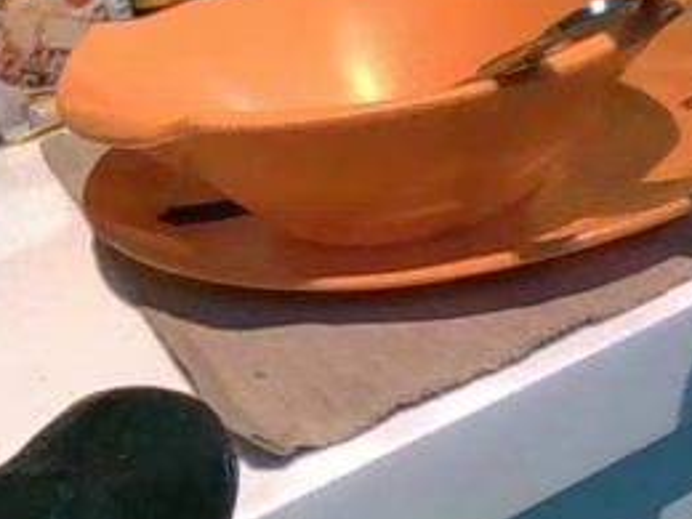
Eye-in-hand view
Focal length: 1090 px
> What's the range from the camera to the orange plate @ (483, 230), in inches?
It's 11.6 inches away.
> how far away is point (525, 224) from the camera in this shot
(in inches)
That's 11.5 inches.
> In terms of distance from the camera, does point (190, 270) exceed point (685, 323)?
yes
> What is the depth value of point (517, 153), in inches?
Point (517, 153) sits about 10.6 inches away.
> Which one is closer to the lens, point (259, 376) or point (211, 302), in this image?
Should be point (259, 376).
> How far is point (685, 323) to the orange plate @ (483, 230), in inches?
Somewhere around 2.5 inches.
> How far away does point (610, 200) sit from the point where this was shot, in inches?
Looks like 11.6 inches.
